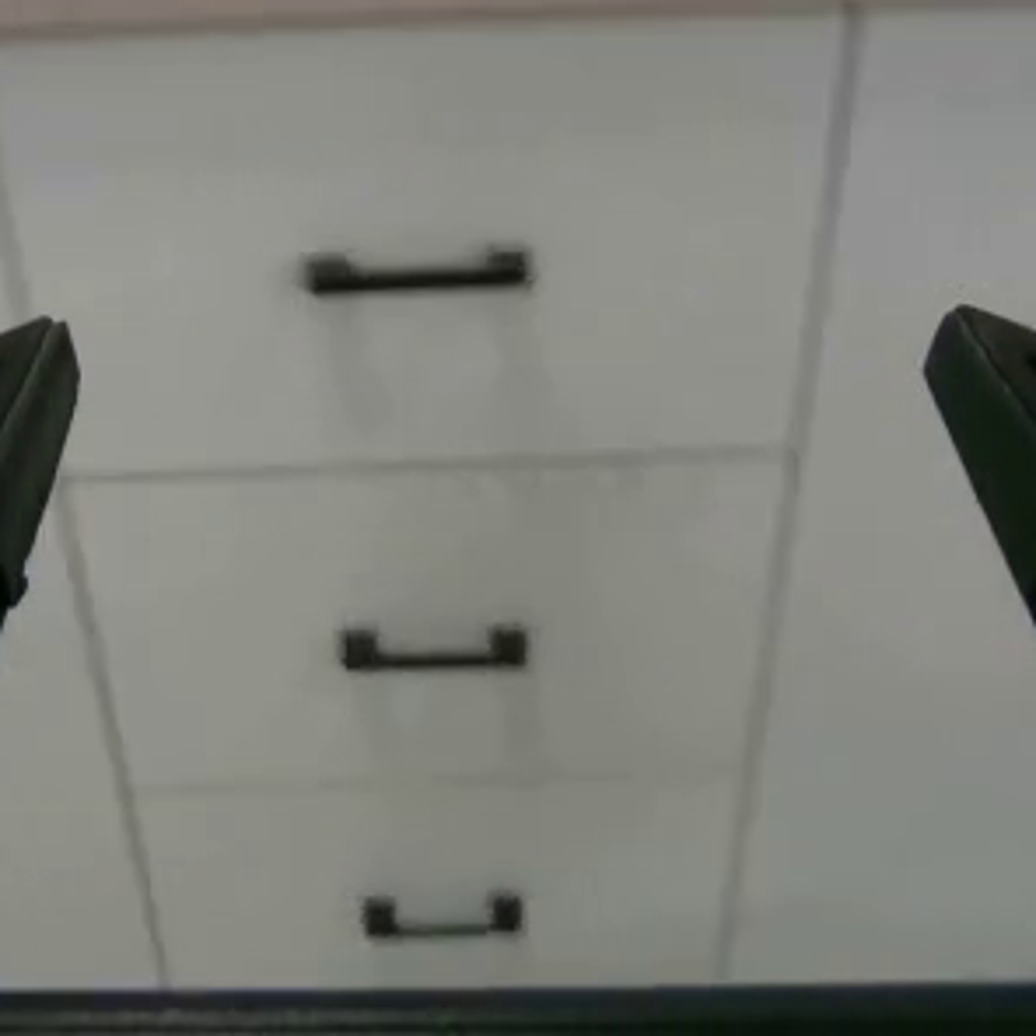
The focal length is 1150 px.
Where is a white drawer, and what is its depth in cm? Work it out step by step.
Pixel: (607, 848)
Opposite edges: (154, 895), (720, 881)
Apparent size = sqrt((720 - 154)^2 + (895 - 881)^2) = 566 px
Actual size: about 35.6 cm
Depth = focal length * actual size / apparent size = 1150 * 35.6 / 566 = 72.3 cm
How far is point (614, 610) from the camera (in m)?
0.624
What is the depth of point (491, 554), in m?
0.605
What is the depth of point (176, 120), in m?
0.493
